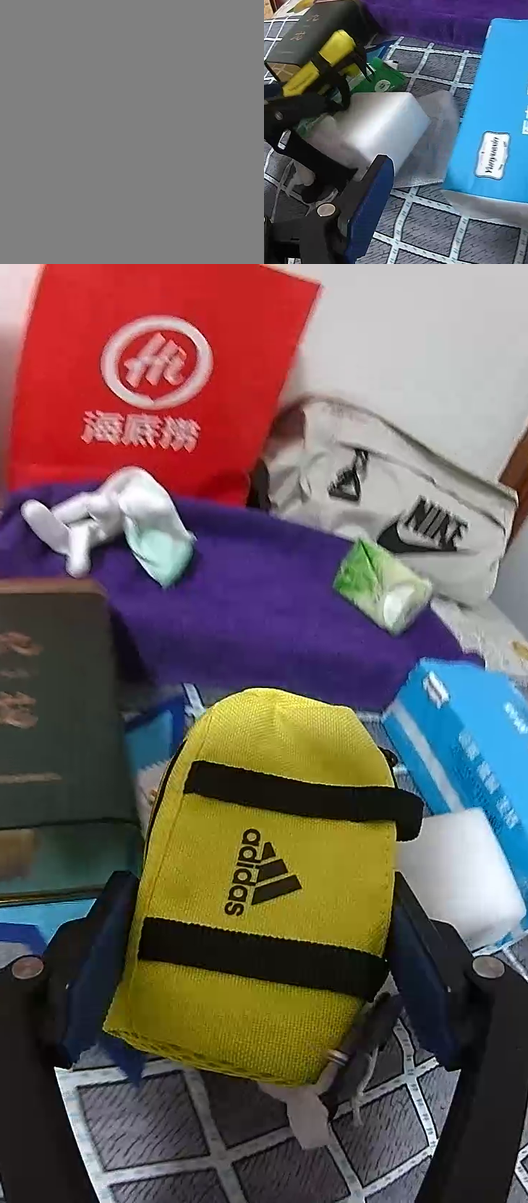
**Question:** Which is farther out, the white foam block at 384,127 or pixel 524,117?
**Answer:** white foam block at 384,127

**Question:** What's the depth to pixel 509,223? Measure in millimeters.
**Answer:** 150

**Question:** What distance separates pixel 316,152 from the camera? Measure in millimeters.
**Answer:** 185

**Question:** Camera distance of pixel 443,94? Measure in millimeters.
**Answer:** 232

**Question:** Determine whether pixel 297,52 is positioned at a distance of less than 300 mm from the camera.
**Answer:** Yes.

